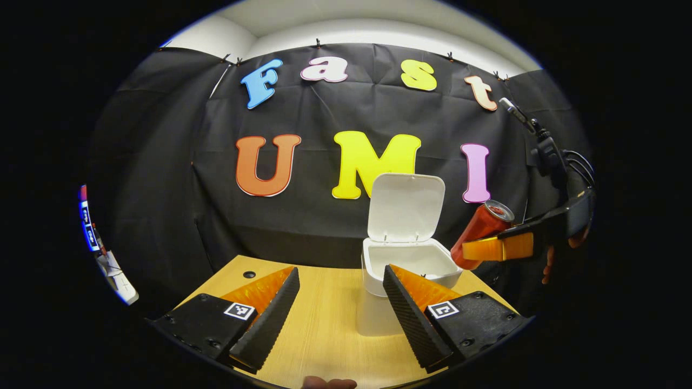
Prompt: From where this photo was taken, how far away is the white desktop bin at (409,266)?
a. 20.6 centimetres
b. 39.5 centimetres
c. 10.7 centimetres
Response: b

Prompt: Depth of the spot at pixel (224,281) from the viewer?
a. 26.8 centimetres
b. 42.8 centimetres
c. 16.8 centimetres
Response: b

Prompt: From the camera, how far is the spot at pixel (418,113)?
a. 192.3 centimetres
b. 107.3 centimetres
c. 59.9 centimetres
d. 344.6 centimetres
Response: c

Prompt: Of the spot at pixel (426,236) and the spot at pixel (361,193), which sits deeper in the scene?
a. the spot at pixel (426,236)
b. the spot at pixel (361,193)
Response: b

